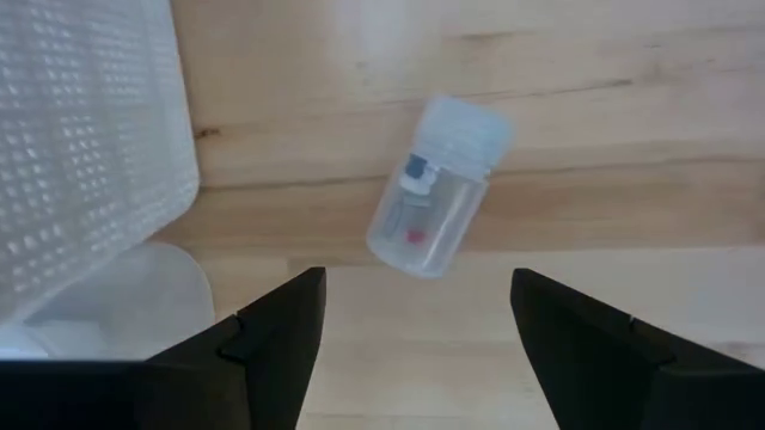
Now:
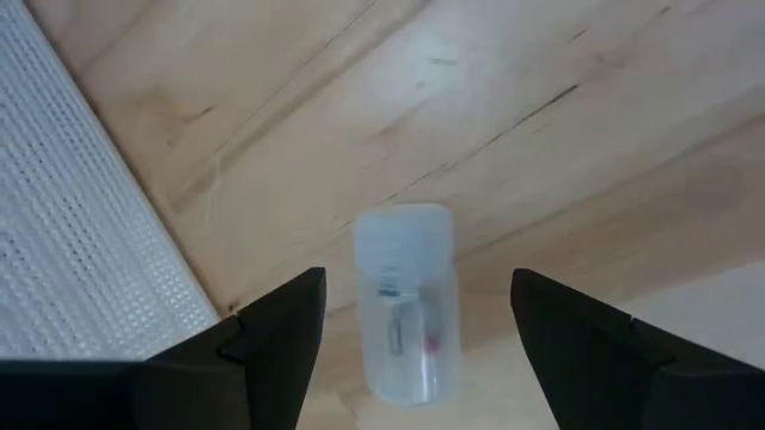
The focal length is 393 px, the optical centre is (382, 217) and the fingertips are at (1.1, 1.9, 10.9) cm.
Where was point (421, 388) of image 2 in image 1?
[422, 262]
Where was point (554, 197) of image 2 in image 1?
[570, 156]
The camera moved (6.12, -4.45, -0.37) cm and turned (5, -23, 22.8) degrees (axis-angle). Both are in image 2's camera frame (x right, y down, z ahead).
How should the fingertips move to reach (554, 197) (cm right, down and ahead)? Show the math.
In image 1: (570, 156)
Lens distortion: small
With the camera's turn undone = (570, 156) rotated by (-5, 23, -22.8) degrees = (763, 50)
Disparity in x = 763 - 554 = 209 px
Pixels from centre = 763 - 382 = 381 px
Depth = (focal length · move right - pixels from centre · move ahead) / disparity = (393 · 6.12 - 381 · (-0.37)) / 209 = (2405.16 - (-140.97)) / 209 = 2546.13 / 209 = 12.2 cm
Right of the camera = (x - centre x) · depth / focal length = (554 - 382) · 12.2 / 393 = 5.3 cm
Down from the camera = (y - centre y) · depth / focal length = (197 - 217) · 12.2 / 393 = -0.6 cm
Offset = (right, down, depth) - fingertips = (5.3, -0.6, 12.2) - (1.1, 1.9, 10.9) = (4.2, -2.5, 1.3) cm
Between the fingers? no
